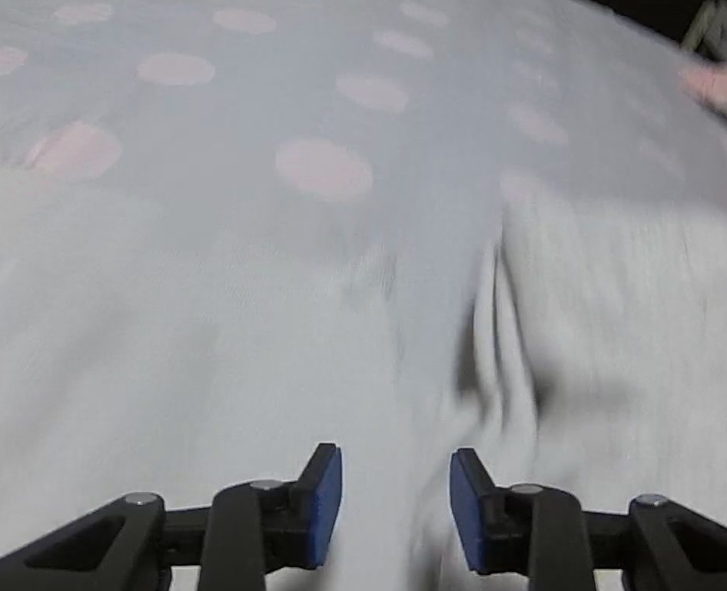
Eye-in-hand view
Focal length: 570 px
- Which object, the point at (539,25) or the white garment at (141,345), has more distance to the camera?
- The point at (539,25)
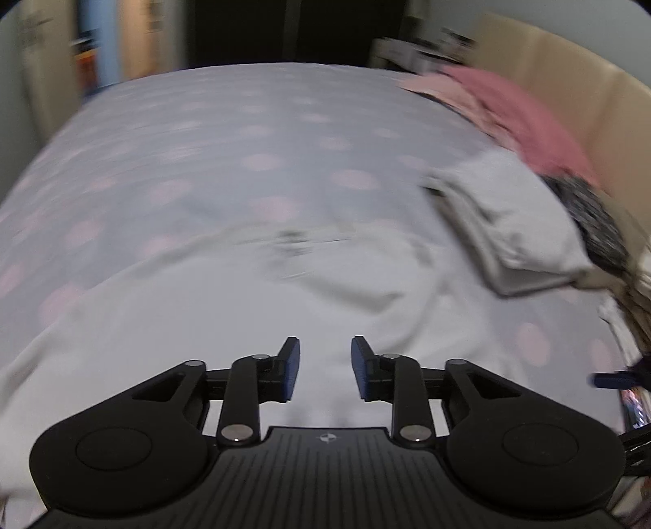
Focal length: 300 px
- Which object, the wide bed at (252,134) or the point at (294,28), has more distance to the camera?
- The point at (294,28)
